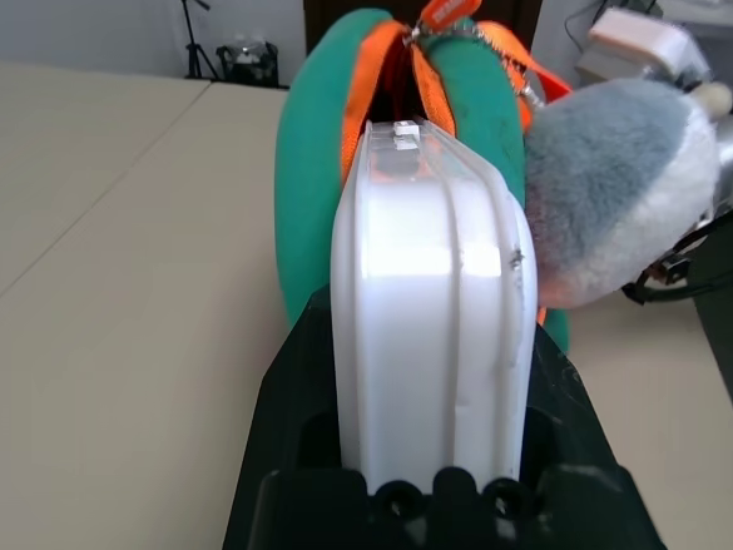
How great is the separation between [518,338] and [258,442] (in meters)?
0.043

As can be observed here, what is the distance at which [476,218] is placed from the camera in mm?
75

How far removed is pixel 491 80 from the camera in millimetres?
169

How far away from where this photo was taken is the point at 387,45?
177mm

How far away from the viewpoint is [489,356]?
0.073 m

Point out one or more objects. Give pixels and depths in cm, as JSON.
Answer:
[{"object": "pencil case", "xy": [434, 308], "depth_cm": 7.2}]

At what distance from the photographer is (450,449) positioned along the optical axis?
77mm

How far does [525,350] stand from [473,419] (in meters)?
0.013

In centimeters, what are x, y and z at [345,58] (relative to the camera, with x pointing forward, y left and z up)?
(17.4, 0.7, 7.6)

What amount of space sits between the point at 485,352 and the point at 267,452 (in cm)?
3.6

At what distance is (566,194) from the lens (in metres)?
0.157

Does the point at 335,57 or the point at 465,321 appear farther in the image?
the point at 335,57

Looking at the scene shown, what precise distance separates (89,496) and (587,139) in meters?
0.326

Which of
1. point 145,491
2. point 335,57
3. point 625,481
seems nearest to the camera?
point 625,481

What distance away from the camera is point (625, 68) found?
0.212 m

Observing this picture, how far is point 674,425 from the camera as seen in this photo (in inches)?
13.90

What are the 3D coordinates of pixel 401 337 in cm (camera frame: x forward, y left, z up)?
(7.3, -0.5, -0.9)

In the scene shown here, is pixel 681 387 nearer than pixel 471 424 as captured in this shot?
No
